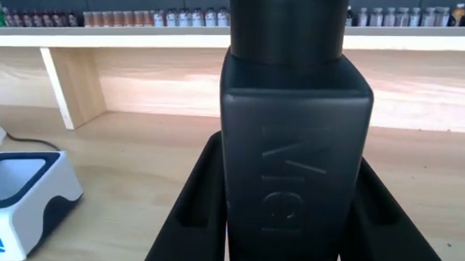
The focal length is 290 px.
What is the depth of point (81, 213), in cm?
33.7
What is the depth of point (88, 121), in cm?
58.3
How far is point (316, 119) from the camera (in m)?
0.067
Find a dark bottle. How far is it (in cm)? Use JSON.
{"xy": [298, 94], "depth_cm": 6.5}
